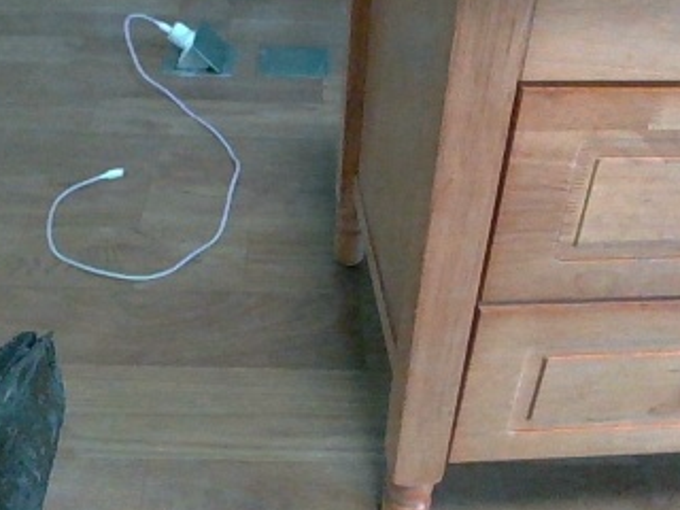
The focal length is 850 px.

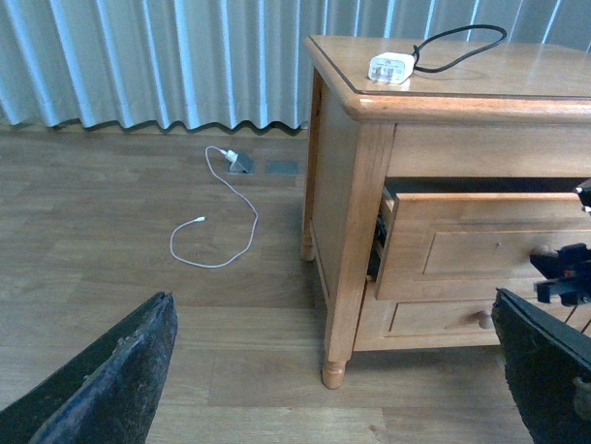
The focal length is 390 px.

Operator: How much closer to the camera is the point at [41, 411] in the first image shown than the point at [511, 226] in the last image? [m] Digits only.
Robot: 0.381
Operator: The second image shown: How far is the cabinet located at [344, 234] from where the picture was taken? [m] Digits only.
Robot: 0.472
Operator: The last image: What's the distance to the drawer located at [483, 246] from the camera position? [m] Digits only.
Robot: 0.492
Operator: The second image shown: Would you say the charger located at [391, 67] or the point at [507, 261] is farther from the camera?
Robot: point at [507, 261]
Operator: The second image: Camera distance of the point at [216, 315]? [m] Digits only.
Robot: 0.814
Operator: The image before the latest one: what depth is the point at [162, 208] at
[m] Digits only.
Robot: 1.062
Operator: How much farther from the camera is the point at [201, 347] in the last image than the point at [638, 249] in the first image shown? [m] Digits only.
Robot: 0.237
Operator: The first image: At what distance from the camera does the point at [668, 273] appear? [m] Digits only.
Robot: 0.519
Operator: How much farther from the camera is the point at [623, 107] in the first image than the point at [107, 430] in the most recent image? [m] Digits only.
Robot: 0.373
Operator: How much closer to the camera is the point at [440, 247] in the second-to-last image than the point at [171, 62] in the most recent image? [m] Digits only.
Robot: 1.097
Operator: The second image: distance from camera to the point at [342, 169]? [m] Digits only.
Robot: 0.488
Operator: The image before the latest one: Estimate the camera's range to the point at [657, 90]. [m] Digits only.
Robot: 0.440
